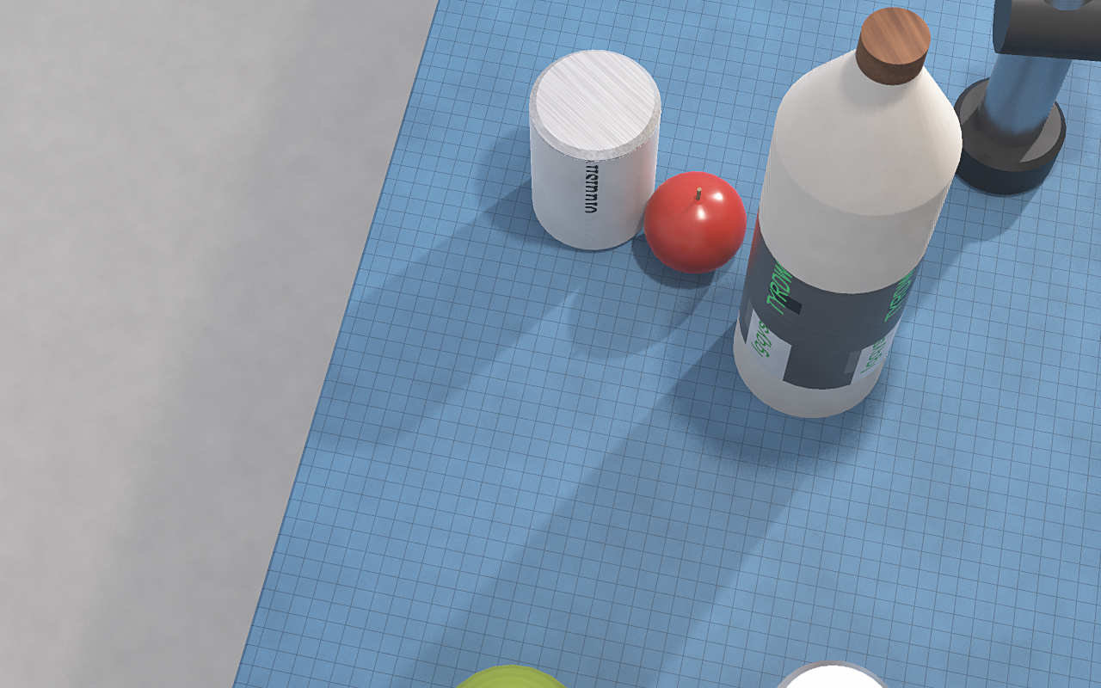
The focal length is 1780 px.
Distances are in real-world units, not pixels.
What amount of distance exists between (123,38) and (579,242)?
140.1 cm

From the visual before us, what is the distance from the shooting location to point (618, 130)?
0.984 m

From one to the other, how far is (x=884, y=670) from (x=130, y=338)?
134.8cm

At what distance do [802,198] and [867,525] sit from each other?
24.6 centimetres

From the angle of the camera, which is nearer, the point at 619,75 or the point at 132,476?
the point at 619,75

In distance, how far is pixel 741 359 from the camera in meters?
1.022

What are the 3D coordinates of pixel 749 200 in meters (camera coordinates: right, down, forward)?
(0.122, -0.088, 1.090)

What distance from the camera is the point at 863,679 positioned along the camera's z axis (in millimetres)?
835

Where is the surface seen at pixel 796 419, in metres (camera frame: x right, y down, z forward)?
(0.142, 0.043, 1.026)

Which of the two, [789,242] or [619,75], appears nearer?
[789,242]

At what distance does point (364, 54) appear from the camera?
2.287 metres

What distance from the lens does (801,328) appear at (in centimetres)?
93.2

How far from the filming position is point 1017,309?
3.465ft

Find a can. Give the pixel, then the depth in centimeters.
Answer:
(593, 148), 97.9 centimeters

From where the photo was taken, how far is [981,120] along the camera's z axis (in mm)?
1065

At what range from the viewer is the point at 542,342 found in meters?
1.049

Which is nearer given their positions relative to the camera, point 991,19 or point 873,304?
point 873,304

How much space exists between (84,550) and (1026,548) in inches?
50.46
